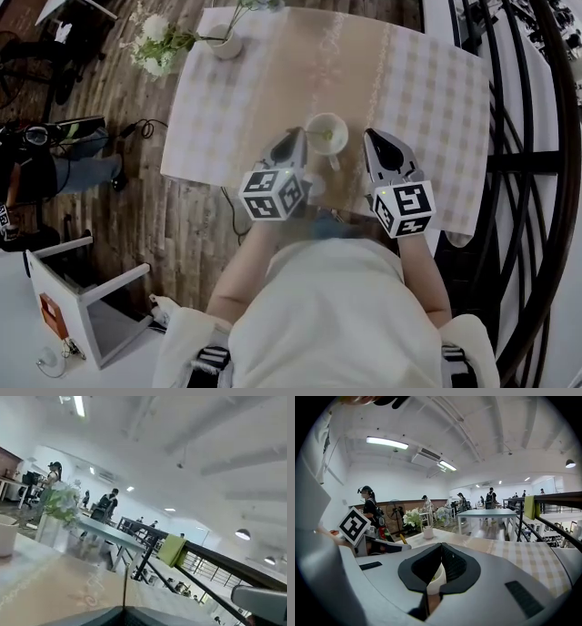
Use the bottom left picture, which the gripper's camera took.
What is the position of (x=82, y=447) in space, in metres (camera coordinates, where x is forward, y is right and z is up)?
(2.727, -1.265, 1.431)

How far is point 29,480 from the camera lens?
243.4 centimetres

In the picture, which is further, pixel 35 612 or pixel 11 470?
pixel 11 470

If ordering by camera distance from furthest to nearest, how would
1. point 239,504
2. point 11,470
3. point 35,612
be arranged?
1. point 239,504
2. point 11,470
3. point 35,612

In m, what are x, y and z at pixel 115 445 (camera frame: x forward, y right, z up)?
(2.917, -0.567, 1.457)

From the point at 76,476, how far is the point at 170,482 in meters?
2.63

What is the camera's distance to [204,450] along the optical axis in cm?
261.3

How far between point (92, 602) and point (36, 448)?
144.98 inches

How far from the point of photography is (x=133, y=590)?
30.5cm

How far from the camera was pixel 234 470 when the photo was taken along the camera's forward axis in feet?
8.62

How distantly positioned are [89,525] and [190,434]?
2376 millimetres

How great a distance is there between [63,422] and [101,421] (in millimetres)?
829

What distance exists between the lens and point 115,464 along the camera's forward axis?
2955 millimetres

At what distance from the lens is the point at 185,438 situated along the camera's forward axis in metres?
2.49

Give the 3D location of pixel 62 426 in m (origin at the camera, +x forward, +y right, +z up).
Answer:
(2.547, -1.678, 1.958)

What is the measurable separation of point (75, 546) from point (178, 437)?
2.65 metres

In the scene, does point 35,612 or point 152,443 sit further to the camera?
point 152,443

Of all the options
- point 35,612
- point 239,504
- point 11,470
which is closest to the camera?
point 35,612

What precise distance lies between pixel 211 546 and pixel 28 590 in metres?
4.28

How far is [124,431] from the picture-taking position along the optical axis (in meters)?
2.91

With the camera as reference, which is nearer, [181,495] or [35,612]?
[35,612]

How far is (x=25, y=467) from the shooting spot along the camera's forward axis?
93.89 inches

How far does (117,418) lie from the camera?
2506mm
